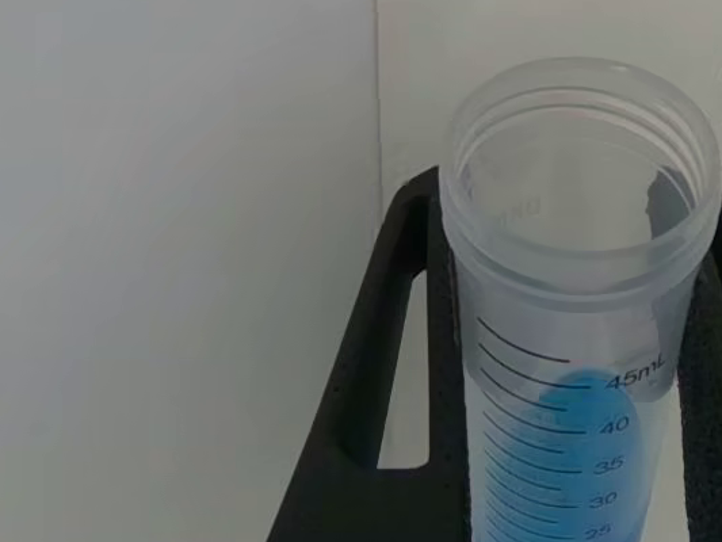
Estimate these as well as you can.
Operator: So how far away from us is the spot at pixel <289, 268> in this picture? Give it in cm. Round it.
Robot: Estimated at 38 centimetres.
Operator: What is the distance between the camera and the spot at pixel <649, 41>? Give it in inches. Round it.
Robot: That's 12 inches.
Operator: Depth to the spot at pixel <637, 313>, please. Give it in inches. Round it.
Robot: Maybe 4 inches.
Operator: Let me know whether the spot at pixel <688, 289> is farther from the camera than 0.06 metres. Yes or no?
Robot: Yes
